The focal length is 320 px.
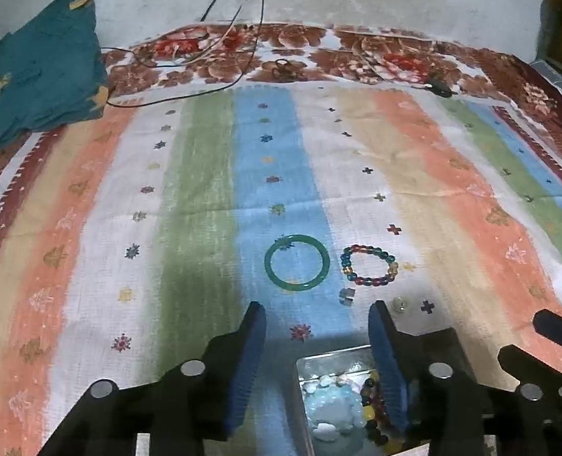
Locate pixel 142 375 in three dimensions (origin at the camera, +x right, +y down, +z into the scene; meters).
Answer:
(-0.135, 0.136, 0.253)

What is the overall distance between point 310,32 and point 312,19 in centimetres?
7.6

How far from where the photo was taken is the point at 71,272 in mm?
331

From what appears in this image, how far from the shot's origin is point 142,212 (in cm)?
40.1

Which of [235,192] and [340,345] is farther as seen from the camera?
[235,192]

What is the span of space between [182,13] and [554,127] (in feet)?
4.105

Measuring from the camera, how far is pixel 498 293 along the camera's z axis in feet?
1.051

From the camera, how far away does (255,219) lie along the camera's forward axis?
0.401m

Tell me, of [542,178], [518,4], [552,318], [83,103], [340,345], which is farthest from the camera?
[518,4]

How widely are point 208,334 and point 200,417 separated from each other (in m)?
0.235

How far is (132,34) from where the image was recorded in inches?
31.48

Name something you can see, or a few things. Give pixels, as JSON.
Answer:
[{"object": "green bangle", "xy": [297, 263]}, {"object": "teal cloth", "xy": [40, 76]}, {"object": "shiny metal tin", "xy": [311, 439]}, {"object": "pale blue bead bracelet", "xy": [333, 408]}, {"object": "multicoloured bead bracelet", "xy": [369, 266]}]

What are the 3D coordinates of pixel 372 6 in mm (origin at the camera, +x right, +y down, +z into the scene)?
(275, -728, 808)

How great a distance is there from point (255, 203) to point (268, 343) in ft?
0.643

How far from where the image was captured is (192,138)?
0.524 meters

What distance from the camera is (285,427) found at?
22.9 centimetres

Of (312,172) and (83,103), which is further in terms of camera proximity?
(83,103)

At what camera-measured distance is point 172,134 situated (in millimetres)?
532
